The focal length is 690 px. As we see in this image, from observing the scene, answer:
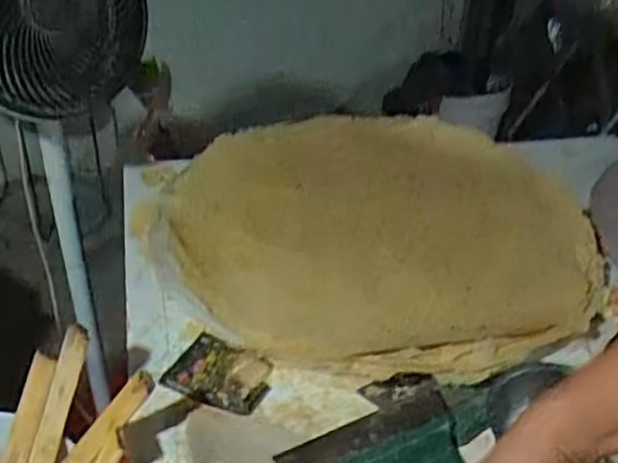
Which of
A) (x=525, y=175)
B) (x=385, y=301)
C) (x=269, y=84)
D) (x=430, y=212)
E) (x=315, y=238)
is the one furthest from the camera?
(x=269, y=84)

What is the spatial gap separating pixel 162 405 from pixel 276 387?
130 millimetres

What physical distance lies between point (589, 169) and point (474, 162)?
242 mm

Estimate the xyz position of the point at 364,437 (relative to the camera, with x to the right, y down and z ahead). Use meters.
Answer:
(0.058, 0.214, 0.716)

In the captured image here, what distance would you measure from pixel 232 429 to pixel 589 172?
888mm

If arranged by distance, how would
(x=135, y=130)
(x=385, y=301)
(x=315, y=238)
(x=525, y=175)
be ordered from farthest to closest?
(x=135, y=130), (x=525, y=175), (x=315, y=238), (x=385, y=301)

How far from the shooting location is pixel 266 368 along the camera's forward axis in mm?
811

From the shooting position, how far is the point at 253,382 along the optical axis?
0.790 m

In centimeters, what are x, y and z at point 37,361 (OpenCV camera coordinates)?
(-28.5, 13.7, 72.5)

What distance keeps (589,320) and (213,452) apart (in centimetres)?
50.6

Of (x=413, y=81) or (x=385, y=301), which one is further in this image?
(x=413, y=81)

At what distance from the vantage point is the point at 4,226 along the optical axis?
208.4cm

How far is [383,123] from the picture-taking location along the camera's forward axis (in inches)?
48.33

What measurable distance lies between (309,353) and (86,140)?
1634mm

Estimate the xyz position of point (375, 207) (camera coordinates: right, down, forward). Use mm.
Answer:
(104, -37, 1070)

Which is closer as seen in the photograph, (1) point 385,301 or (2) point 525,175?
(1) point 385,301

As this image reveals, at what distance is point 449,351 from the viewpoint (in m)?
0.794

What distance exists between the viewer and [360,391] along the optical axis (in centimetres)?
79.3

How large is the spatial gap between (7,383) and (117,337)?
0.295m

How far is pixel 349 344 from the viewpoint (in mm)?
856

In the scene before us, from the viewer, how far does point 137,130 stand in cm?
221.9

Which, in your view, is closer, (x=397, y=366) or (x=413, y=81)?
(x=397, y=366)

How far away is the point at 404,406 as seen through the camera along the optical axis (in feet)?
2.515
